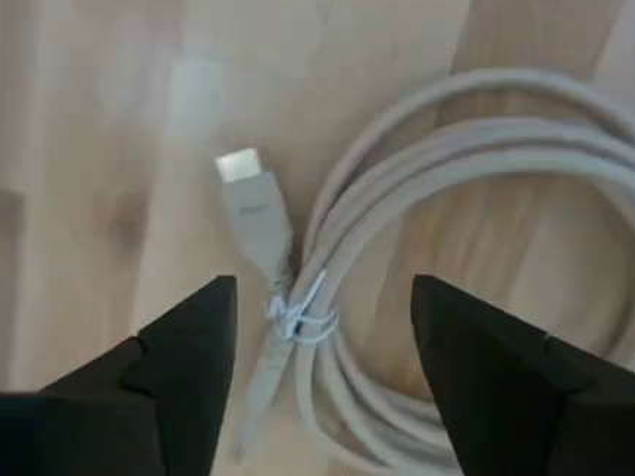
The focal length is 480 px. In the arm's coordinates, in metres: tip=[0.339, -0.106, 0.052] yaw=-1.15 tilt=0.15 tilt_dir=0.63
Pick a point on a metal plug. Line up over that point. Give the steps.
Metal plug: at (238, 169)
Where the gripper would land: (319, 241)
Error right in the picture ~ -0.027 m
Error up in the picture ~ 0.024 m
Picture right, in the arm's axes = (cos(yaw), sin(yaw)) = (cos(-1.15), sin(-1.15)) = (0.408, -0.913)
Picture up, in the arm's axes = (-sin(yaw), cos(yaw)) = (0.913, 0.408)
Move = error right * picture right + error up * picture up = -0.027 * (0.408, -0.913) + 0.024 * (0.913, 0.408) = (0.011, 0.034) m
New position = tip + move = (0.339, -0.106) + (0.011, 0.034) = (0.350, -0.072) m
Distance to move = sqrt(0.011**2 + 0.034**2) = 0.036 m
Already lined up (within 0.02 m)? 0.036 >= 0.02, so no
